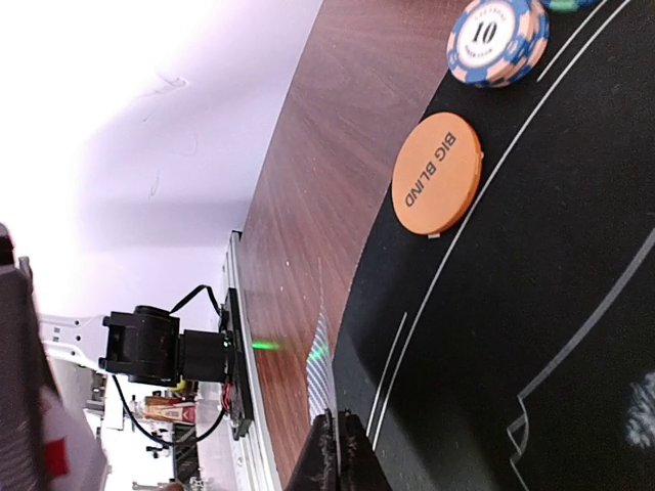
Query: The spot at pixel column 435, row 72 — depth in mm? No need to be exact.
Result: 141 mm
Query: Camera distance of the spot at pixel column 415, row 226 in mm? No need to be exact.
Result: 132 mm
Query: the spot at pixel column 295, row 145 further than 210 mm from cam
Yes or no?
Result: yes
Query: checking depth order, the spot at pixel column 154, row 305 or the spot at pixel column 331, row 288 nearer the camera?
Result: the spot at pixel column 331, row 288
